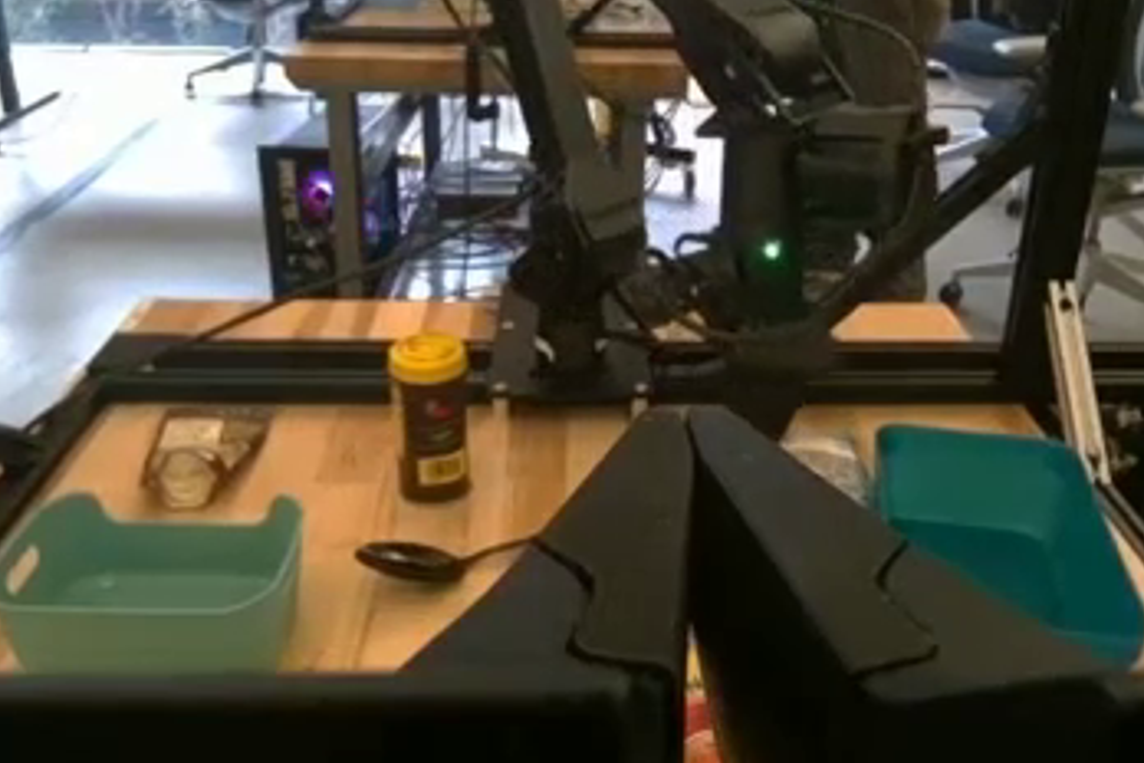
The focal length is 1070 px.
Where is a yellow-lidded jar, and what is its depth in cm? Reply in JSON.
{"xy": [429, 360], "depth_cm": 68.6}
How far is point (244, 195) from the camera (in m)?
3.631
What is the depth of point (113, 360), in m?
0.858
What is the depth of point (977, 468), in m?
0.691
